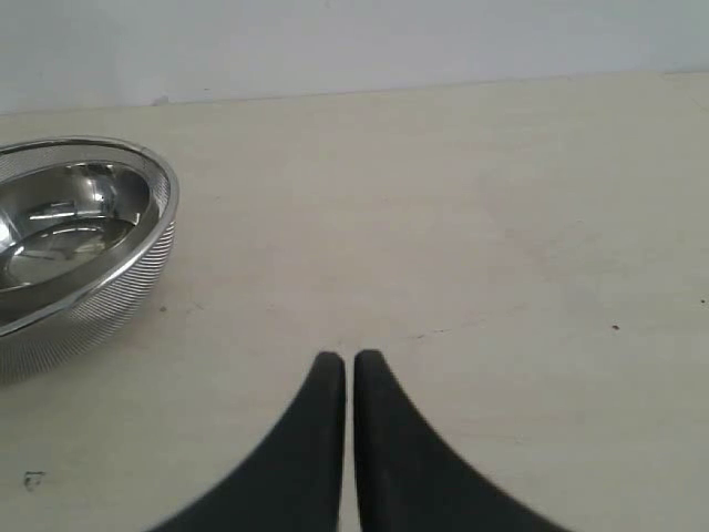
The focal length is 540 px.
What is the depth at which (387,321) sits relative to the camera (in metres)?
0.343

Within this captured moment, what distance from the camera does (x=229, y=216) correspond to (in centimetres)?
45.3

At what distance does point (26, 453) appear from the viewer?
280 millimetres

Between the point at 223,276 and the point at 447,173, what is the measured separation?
222mm

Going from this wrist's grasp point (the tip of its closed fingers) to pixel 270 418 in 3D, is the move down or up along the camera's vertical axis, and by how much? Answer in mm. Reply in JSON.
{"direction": "down", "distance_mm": 61}

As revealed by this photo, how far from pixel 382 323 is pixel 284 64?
0.412 m

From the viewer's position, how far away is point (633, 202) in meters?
0.438

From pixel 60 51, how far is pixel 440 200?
0.478 metres

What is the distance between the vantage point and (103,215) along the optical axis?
40.8 centimetres

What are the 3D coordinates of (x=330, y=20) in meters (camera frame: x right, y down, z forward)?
(-0.025, -0.248, 0.614)

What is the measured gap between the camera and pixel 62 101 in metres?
0.668

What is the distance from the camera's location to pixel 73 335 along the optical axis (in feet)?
0.956

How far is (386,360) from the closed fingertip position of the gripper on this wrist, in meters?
0.198

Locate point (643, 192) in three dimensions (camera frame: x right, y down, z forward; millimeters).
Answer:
(237, -41, 450)

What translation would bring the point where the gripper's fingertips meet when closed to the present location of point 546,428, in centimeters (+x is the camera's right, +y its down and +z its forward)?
(9.8, 6.2, 15.7)

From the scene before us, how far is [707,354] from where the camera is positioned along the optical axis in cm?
31.0

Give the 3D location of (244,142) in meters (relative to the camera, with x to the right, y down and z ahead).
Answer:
(-0.113, -0.104, 0.569)

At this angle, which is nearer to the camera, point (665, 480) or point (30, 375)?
point (665, 480)

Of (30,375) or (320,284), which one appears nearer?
(30,375)

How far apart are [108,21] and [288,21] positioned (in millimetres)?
199

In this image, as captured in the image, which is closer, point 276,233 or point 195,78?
point 276,233

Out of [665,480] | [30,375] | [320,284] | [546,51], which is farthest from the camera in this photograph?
[546,51]

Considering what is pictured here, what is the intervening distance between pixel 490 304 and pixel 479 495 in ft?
0.964

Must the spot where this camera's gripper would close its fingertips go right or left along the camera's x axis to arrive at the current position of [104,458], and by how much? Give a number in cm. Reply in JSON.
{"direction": "left", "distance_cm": 12.4}

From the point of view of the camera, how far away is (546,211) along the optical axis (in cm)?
43.4

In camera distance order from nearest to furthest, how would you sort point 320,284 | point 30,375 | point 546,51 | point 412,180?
point 30,375
point 320,284
point 412,180
point 546,51

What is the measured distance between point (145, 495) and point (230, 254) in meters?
0.187
